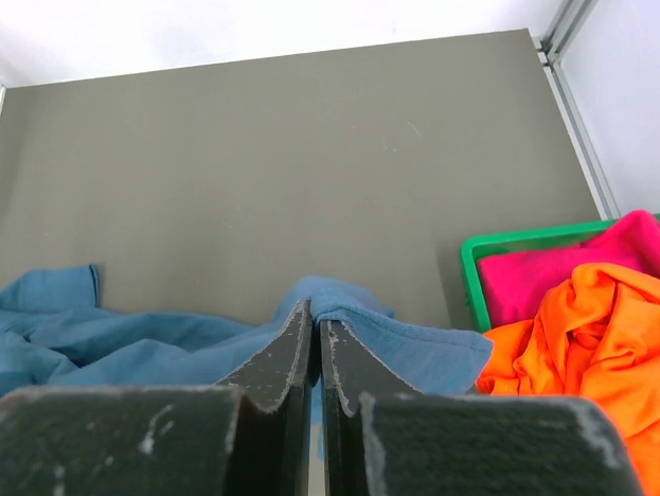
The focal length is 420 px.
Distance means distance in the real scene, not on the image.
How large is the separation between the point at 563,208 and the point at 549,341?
0.23m

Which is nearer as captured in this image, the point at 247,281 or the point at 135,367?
the point at 135,367

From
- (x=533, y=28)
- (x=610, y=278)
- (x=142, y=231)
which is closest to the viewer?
(x=610, y=278)

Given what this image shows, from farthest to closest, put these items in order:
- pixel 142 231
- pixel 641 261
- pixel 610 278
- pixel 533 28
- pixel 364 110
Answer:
pixel 533 28
pixel 364 110
pixel 142 231
pixel 641 261
pixel 610 278

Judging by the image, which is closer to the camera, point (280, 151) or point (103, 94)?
point (280, 151)

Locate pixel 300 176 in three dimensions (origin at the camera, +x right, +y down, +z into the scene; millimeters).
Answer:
(-40, -96, 557)

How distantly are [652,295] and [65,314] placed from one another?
22.95 inches

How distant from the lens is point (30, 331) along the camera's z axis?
1.490 ft

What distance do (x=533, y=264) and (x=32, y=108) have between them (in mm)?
728

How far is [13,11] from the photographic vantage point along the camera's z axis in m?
0.53

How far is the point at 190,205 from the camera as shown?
548 mm

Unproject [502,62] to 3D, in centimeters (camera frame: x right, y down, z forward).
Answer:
(25.7, -27.7, 61.6)

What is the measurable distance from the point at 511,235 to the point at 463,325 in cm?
11.5

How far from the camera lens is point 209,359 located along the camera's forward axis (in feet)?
1.27

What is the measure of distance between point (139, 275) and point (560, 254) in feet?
1.63

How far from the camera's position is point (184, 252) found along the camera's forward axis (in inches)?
20.64

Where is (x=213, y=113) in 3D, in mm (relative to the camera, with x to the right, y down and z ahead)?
(-169, -194, 600)

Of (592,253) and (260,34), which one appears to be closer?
(592,253)

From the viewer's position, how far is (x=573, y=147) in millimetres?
561

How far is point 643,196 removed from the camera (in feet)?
1.72

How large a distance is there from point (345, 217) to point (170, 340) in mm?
256

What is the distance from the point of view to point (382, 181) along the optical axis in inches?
21.62

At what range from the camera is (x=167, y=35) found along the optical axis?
0.58 m
